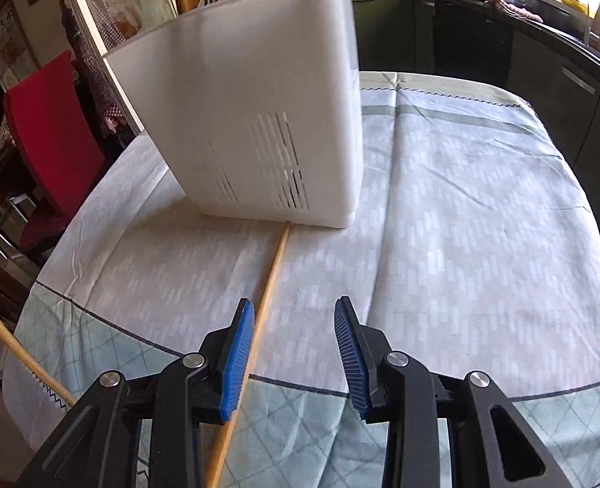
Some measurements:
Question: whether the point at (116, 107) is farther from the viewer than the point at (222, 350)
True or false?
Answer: true

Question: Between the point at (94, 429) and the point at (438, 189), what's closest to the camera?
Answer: The point at (94, 429) is nearer.

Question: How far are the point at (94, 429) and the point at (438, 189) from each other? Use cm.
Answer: Straight line: 24.8 cm.

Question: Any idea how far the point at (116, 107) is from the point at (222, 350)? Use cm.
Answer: About 132.9 cm, straight-line.

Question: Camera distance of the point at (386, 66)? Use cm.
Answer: Around 144.1 cm.

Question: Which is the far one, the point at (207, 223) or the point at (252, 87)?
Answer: The point at (207, 223) is further away.

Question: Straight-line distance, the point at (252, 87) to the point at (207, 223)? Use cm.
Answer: Straight line: 13.7 cm.

